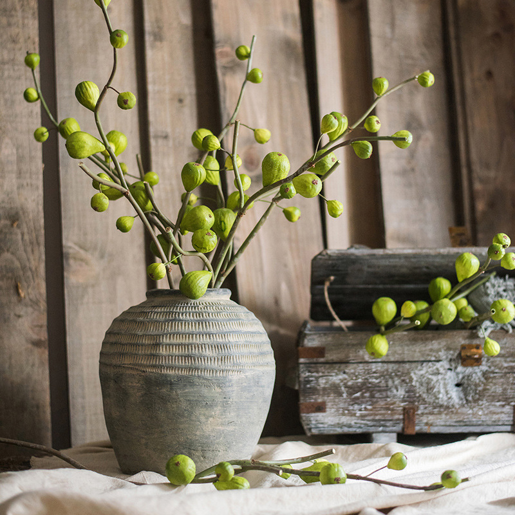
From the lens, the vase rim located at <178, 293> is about 101.8 cm away.
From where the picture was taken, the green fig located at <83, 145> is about 94.1 cm away.
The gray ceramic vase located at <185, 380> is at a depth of 95.1 cm.
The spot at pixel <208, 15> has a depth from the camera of 145.4 cm.
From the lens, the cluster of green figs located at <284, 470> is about 84.1 cm away.
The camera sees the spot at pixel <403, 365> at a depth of 120.0 cm.
